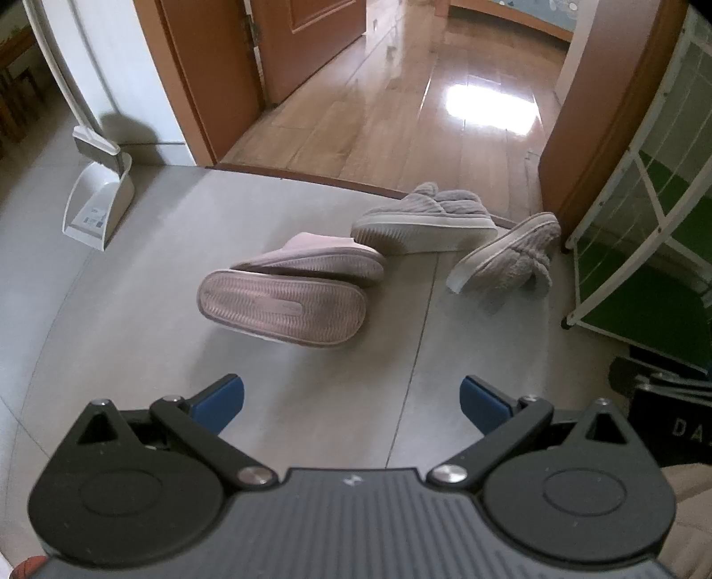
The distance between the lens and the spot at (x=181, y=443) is 7.0 centimeters.
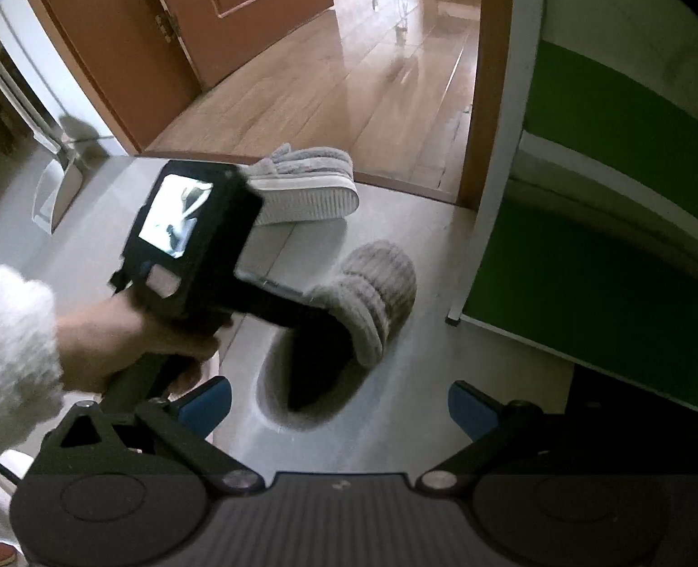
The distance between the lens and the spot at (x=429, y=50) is 82.1 centimeters.
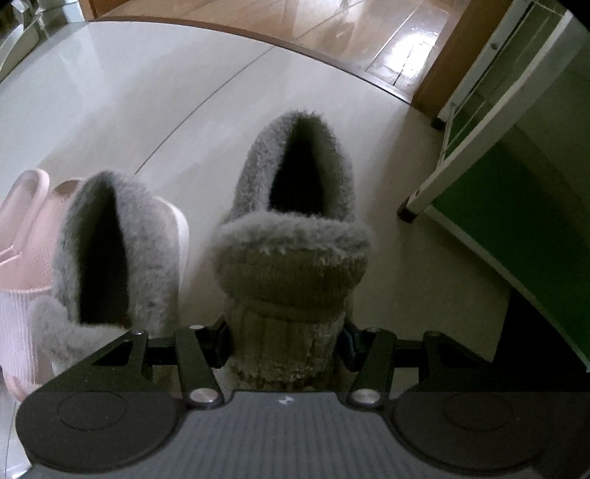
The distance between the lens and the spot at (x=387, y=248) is 28.1 centimeters.
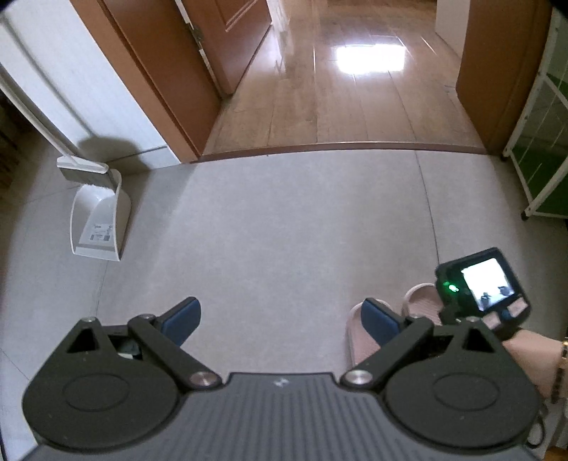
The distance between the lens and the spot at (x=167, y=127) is 58.5 centimeters.
